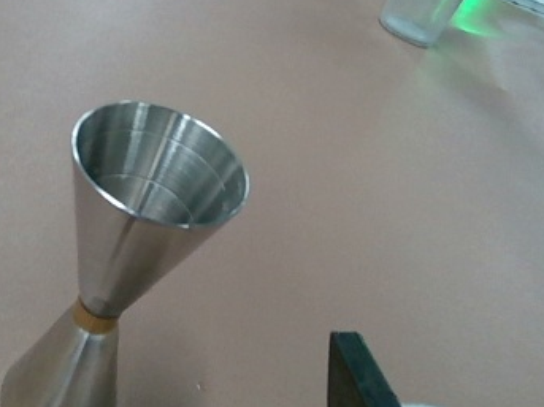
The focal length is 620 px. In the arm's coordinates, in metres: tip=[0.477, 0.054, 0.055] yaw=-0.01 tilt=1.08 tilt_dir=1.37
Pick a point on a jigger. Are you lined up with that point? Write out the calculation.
Jigger: pixel (159, 181)
Where the gripper would land if lowered straight down: (153, 344)
Gap right in the picture: about -0.008 m
Gap up in the picture: about 0.035 m
Picture right, in the arm's axes = (cos(yaw), sin(yaw)) = (cos(-0.01), sin(-0.01)) = (1.000, -0.010)
Picture up, in the arm's axes = (-sin(yaw), cos(yaw)) = (0.010, 1.000)
Move = gap right * picture right + gap up * picture up = -0.008 * (1.000, -0.010) + 0.035 * (0.010, 1.000) = (-0.008, 0.035) m
Target = tip + move = (0.477, 0.054) + (-0.008, 0.035) = (0.469, 0.089) m
Distance to move = sqrt((-0.008)^2 + 0.035^2) = 0.036 m
Lined up (within 0.02 m)? 0.036 >= 0.02, so no
